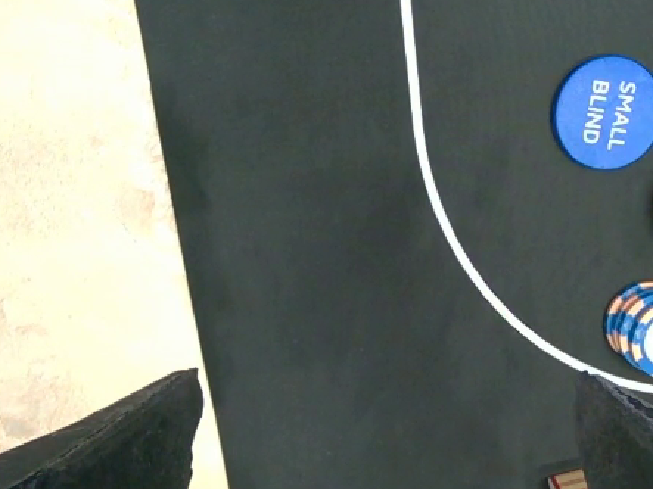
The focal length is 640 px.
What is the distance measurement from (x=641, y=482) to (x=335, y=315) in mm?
202

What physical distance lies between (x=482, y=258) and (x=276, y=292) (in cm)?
9.5

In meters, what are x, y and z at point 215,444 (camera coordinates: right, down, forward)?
(-0.052, 0.096, 0.309)

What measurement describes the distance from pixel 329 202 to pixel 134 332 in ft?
0.35

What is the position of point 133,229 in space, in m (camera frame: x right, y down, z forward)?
(-0.082, -0.006, 0.291)

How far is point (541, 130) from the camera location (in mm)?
272

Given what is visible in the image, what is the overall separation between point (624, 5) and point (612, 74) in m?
0.03

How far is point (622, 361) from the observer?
29.0cm

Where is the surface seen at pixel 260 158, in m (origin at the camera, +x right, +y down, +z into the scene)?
(-0.027, -0.037, 0.282)

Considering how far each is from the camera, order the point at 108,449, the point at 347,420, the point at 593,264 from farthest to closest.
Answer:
1. the point at 347,420
2. the point at 593,264
3. the point at 108,449

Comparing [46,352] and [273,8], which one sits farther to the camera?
[46,352]

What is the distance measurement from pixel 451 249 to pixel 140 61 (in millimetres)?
153

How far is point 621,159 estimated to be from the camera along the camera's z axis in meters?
0.27

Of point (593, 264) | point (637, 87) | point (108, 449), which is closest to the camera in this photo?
point (108, 449)

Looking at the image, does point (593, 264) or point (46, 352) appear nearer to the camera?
point (593, 264)

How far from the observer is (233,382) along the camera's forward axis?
30.3 centimetres

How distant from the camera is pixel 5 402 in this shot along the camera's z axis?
12.22 inches

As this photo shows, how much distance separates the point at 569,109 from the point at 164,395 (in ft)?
0.70

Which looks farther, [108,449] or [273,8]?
[273,8]

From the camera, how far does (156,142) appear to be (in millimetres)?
283

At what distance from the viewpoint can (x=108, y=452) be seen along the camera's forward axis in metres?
0.11

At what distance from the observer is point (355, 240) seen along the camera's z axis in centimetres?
28.6

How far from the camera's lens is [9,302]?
30.1 centimetres
